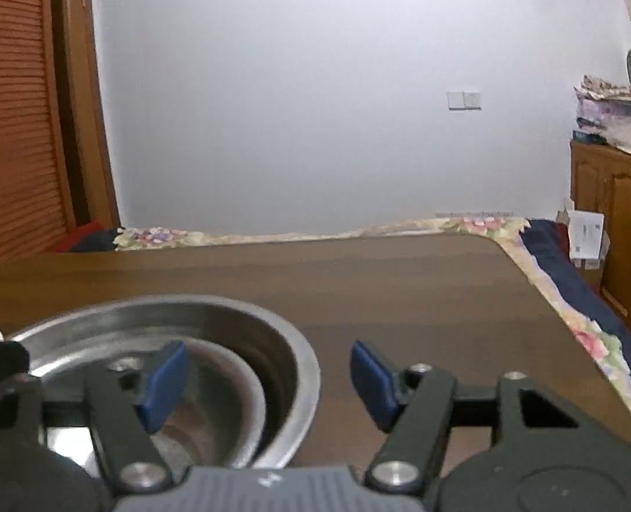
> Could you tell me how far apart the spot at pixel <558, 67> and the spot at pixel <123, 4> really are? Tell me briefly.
About 2.40 metres, straight-line.
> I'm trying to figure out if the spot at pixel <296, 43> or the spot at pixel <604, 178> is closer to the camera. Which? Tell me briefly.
The spot at pixel <604, 178> is in front.
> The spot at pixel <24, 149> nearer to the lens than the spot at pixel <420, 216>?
Yes
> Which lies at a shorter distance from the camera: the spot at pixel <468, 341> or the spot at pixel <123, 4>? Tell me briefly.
The spot at pixel <468, 341> is closer.
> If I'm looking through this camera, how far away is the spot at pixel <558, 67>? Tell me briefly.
The depth is 1.79 metres.
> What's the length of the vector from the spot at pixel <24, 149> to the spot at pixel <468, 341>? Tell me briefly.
roughly 1.31 metres
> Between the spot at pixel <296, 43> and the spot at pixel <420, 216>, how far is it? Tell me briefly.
That's roughly 1.08 metres.
